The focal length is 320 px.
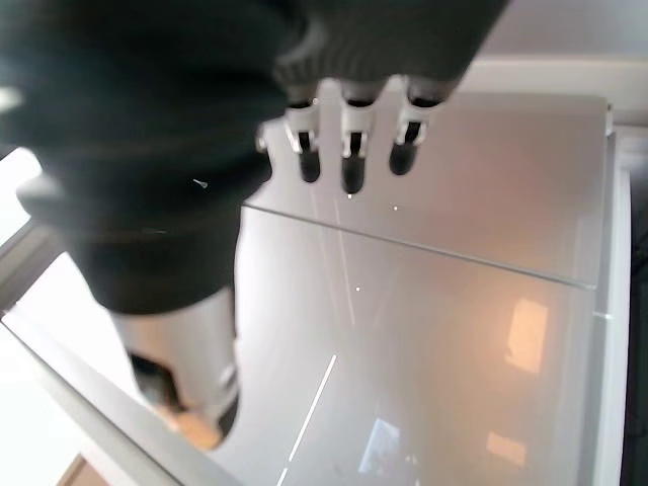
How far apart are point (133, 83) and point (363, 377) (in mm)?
433

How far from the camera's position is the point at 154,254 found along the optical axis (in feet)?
0.219

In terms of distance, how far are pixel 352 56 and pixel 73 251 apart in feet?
0.250

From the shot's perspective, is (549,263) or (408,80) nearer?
(408,80)

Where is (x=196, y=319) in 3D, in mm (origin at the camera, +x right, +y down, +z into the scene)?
(-27, 15, 78)

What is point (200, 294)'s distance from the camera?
76mm

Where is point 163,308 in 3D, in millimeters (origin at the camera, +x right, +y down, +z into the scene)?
(-33, 11, 73)

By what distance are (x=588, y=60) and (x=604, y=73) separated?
0.131ft

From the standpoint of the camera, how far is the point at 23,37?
0.141 feet

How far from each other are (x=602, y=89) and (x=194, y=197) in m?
0.881

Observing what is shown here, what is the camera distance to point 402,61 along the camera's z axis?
0.081 metres

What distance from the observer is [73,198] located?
0.058 meters

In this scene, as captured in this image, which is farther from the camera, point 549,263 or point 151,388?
point 549,263

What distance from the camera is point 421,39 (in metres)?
0.077

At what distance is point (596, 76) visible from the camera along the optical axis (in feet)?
2.019

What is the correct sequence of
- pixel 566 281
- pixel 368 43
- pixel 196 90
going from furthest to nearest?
1. pixel 566 281
2. pixel 368 43
3. pixel 196 90

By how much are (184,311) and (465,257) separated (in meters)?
0.509

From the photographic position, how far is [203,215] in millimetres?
66

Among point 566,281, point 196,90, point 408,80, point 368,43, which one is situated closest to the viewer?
point 196,90

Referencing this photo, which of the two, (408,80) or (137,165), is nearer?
(137,165)

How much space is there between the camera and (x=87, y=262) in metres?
0.066

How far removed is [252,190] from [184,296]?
29 mm

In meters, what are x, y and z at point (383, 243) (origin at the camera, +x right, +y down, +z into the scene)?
(0.128, -0.026, 0.549)
